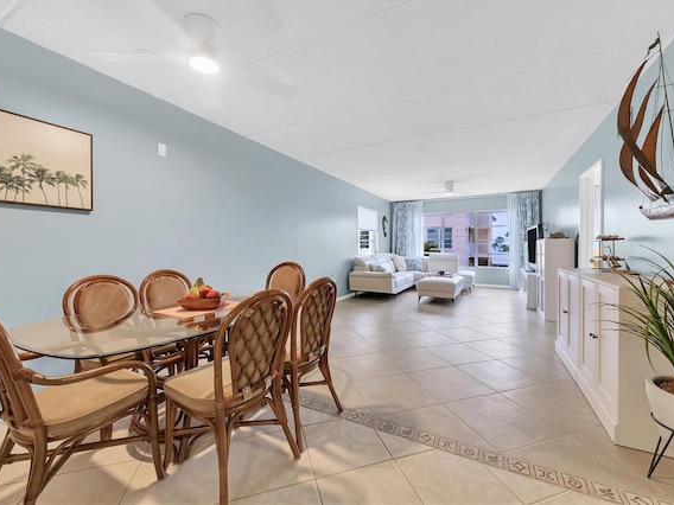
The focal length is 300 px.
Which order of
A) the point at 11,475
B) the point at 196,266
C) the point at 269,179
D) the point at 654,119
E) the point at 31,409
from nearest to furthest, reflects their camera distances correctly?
1. the point at 31,409
2. the point at 11,475
3. the point at 654,119
4. the point at 196,266
5. the point at 269,179

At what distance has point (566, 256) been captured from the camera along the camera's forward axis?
4.05 m

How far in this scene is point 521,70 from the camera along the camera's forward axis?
222 centimetres

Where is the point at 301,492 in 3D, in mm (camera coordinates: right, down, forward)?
(-157, 1099, 1367)

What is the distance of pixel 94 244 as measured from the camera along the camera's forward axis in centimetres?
237

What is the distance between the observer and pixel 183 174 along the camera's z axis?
3034 mm

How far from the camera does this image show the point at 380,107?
2.88 metres

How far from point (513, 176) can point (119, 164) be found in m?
6.00

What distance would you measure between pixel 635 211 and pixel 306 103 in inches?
114

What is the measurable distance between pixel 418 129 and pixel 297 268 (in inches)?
83.7

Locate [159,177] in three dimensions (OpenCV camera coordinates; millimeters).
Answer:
(-1643, -703, 2818)

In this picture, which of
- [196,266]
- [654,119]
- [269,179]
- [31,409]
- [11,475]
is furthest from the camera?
[269,179]

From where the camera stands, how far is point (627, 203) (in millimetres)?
2374

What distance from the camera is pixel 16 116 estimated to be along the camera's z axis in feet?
6.49

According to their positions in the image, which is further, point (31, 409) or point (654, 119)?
point (654, 119)

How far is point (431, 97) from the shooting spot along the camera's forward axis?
8.75 ft

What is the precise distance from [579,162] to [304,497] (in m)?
4.68

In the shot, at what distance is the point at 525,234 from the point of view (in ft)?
23.4

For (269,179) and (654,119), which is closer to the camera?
(654,119)

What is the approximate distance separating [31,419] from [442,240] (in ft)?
28.8

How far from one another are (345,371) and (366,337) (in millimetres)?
1027

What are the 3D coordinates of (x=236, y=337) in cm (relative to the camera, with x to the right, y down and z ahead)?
(-42, 36, 127)

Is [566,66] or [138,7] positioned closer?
[138,7]
